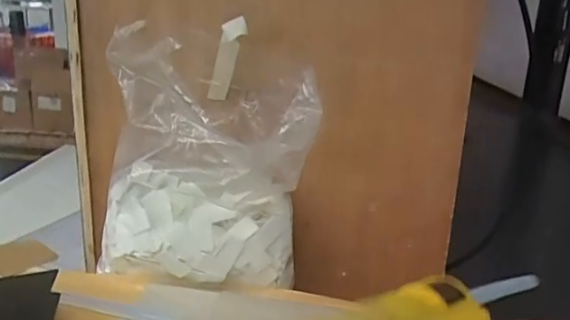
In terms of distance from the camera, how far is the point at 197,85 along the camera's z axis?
0.52 metres

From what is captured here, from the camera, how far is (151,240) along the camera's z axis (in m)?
0.47

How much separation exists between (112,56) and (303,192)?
9.14 inches

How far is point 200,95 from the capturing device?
1.748 feet

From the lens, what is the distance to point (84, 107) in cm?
55.3

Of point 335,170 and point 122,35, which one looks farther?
point 335,170

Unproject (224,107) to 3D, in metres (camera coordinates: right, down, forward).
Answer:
(-0.063, -0.055, 0.537)

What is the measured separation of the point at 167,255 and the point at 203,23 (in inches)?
10.18

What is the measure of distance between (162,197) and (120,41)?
0.487ft

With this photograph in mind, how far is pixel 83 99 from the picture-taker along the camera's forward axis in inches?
21.61

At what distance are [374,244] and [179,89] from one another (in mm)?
270

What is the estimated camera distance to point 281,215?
1.679 feet

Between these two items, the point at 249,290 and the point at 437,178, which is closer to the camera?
the point at 249,290

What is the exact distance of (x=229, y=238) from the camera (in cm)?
46.6

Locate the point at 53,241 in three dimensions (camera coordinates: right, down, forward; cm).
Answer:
(-35.2, 12.5, 78.4)

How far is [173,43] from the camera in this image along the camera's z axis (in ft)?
1.61

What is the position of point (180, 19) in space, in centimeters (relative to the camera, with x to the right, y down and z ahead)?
(-11.5, -15.5, 56.6)

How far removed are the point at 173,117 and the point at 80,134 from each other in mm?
188

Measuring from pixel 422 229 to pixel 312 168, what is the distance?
0.14 metres

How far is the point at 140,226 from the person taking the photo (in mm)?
463
